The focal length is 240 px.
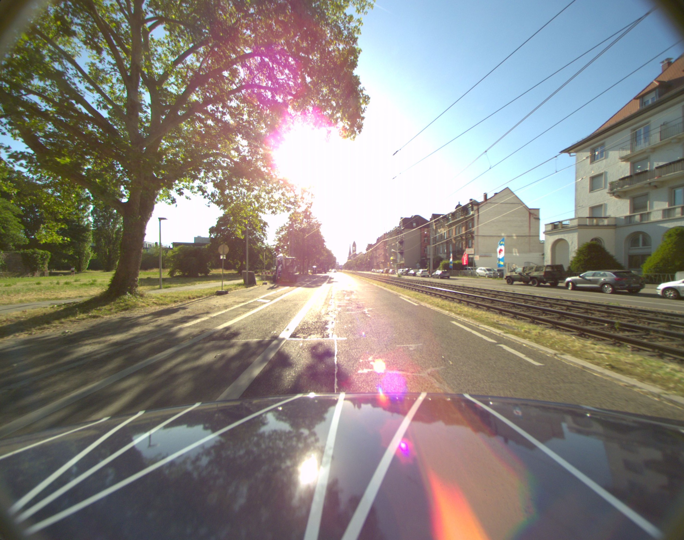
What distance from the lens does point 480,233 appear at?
49661 mm

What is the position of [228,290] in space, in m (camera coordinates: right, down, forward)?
(-7.59, 1.19, 15.92)

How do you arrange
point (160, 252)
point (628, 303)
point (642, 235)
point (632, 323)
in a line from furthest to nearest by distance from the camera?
point (642, 235)
point (160, 252)
point (628, 303)
point (632, 323)

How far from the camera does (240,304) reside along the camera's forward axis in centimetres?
1128

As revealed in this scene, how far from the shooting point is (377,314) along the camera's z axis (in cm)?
855

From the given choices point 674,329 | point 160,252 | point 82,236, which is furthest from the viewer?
point 82,236

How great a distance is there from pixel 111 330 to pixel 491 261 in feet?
187

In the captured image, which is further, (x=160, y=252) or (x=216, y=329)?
(x=160, y=252)

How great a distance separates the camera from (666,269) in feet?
55.6

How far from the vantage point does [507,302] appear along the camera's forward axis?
37.0 ft

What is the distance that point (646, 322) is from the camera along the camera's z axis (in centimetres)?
673

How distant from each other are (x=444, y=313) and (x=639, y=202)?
99.0 feet

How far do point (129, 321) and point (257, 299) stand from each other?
6243mm

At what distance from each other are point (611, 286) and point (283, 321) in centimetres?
2101

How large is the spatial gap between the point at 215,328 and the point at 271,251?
153 feet

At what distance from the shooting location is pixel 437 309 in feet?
29.2

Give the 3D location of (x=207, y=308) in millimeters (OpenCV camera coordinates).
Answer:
(-5714, 1516, 10082)

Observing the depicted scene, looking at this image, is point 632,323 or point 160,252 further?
point 160,252

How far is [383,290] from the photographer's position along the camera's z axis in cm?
1638

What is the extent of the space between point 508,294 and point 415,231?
225 ft

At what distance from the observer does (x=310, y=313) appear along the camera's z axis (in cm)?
914

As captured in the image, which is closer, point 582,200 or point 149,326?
point 149,326

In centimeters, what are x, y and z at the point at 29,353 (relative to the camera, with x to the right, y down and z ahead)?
(-617, 160, 472)
